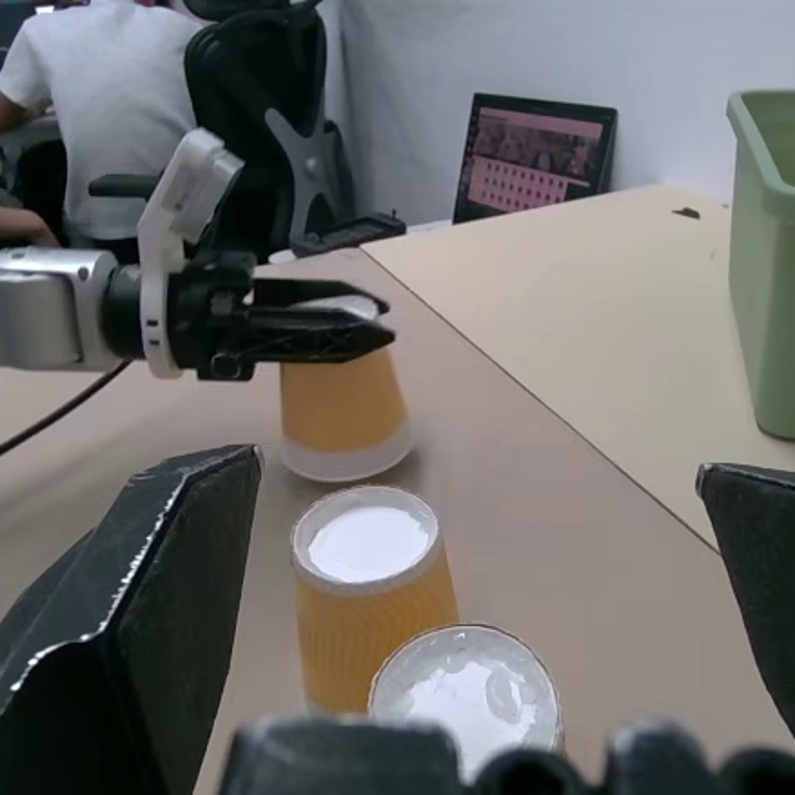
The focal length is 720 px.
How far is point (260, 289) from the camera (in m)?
0.388
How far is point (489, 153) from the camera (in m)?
1.178
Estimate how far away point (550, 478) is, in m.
0.411
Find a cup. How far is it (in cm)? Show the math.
Location: (372, 570)
Edge pixels: (298, 604), (452, 593)
Apparent span = √((452 - 298)² + (604 - 593)²) = 154 px
Real span ≈ 5.4 cm
Distance from the camera = focal length · real span / apparent span = 720 · 5.4 / 154 = 25.2 cm
